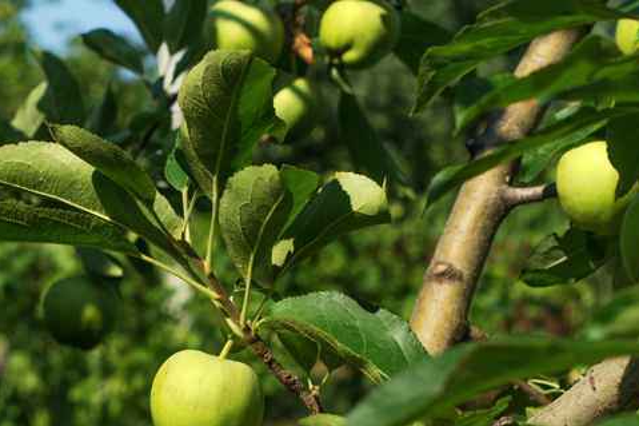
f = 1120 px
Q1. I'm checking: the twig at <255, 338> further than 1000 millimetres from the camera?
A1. No.

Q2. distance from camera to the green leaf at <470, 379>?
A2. 398 millimetres.

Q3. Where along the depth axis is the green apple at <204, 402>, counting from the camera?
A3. 646 millimetres.

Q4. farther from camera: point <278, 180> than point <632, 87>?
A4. Yes.

